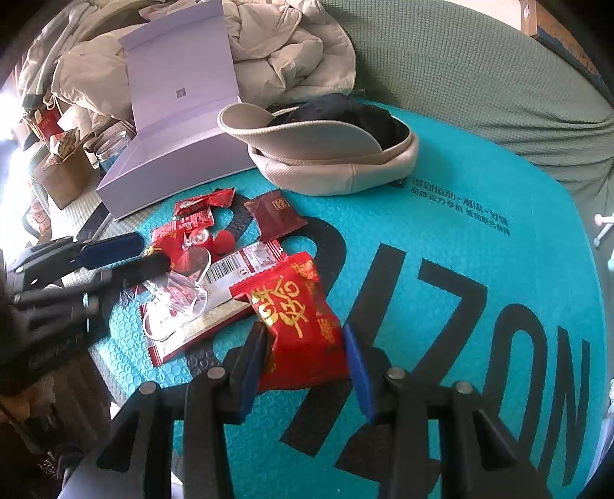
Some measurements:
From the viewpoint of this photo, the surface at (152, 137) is 35.1 cm away.
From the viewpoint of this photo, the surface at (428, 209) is 22.2 cm away.
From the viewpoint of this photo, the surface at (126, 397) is 12.6 cm away.
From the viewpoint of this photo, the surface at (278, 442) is 11.6 cm away.
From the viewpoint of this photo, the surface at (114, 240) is 13.5 cm away.
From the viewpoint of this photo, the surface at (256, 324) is 10.8 cm away.
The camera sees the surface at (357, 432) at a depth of 11.7 cm.
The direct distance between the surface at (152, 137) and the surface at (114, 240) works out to 36.1 cm.
